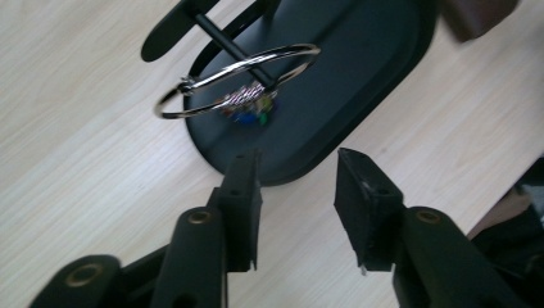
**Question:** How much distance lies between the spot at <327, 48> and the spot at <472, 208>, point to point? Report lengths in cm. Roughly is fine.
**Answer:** Looks like 26 cm.

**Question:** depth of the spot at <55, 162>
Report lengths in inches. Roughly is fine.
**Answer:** The camera is 10 in from the spot at <55, 162>.

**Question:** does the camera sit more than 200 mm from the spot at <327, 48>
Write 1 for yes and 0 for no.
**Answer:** 1

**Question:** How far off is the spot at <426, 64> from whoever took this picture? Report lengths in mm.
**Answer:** The depth is 320 mm.

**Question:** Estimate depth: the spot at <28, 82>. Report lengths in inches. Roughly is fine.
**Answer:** It's about 10 in away.

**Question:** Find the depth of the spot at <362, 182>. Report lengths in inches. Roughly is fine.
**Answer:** It's 3 in away.

